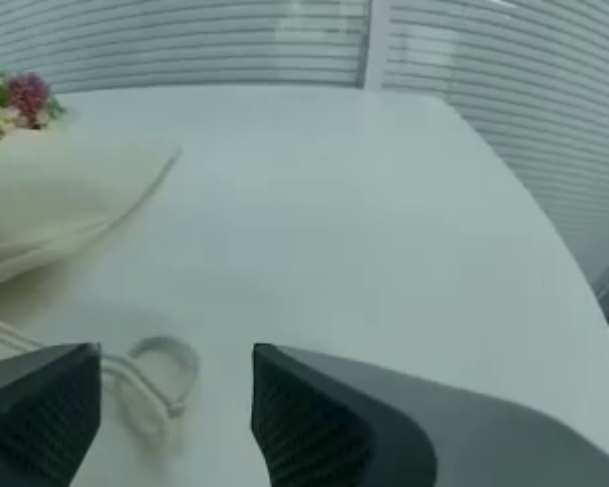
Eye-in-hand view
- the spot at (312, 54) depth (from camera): 47.8 centimetres.
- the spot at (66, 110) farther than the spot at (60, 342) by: 21.8 centimetres.
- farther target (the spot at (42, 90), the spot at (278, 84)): The spot at (278, 84).
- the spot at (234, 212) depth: 24.6 centimetres.
